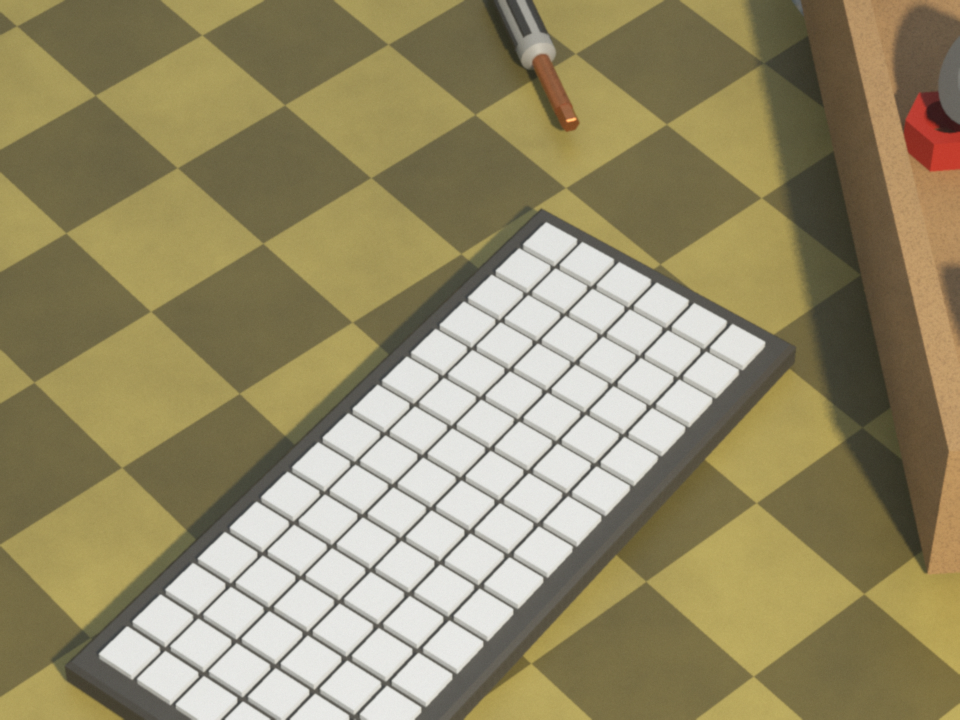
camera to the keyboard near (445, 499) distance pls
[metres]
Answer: 1.26 m
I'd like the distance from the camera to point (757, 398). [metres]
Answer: 1.31 m
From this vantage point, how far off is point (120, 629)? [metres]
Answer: 1.22 m
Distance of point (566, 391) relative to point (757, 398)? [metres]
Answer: 0.08 m
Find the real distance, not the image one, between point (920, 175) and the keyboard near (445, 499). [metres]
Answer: 0.28 m
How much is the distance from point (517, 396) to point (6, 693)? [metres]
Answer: 0.24 m
